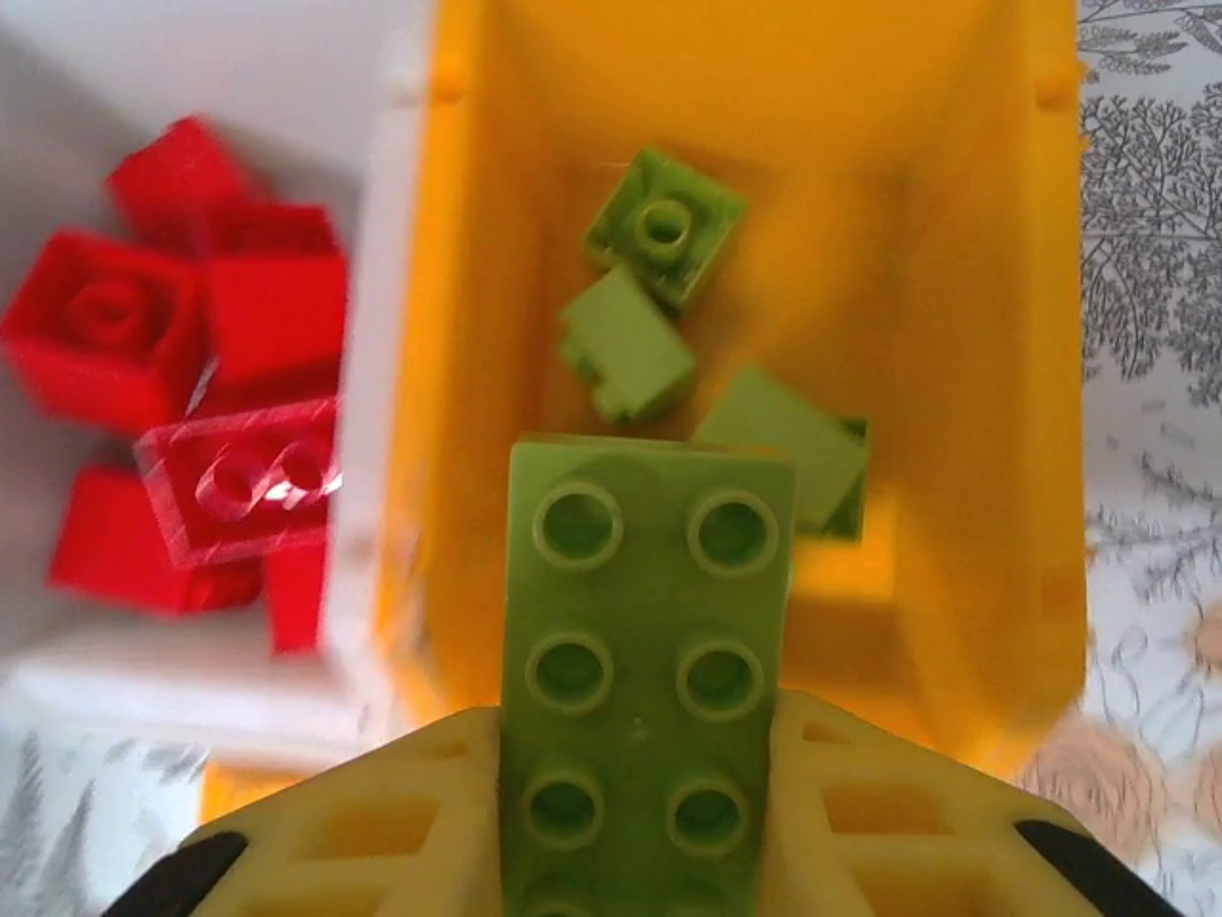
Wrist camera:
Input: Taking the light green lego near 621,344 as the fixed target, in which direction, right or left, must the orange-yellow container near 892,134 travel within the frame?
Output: left
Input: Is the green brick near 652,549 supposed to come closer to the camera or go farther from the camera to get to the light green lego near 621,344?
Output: farther
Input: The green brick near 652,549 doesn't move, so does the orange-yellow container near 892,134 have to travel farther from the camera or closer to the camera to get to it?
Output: closer
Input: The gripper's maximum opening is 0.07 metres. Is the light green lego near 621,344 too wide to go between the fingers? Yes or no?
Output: no
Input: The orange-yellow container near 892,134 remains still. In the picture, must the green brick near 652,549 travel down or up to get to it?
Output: up
